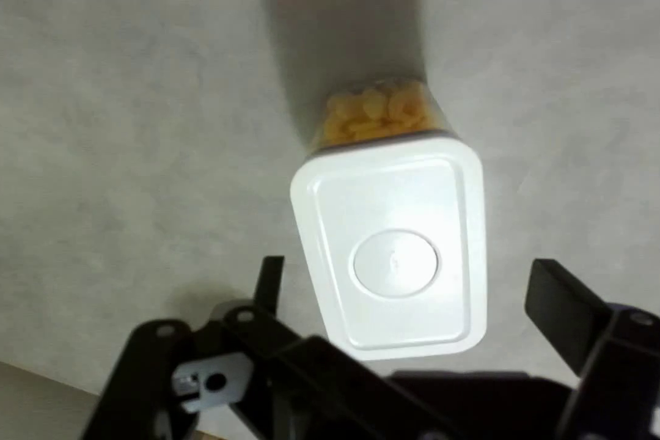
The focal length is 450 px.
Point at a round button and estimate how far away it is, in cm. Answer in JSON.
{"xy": [395, 260], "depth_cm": 27.0}
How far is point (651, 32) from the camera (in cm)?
34.0
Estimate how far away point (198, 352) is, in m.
0.110
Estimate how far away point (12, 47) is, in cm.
38.2
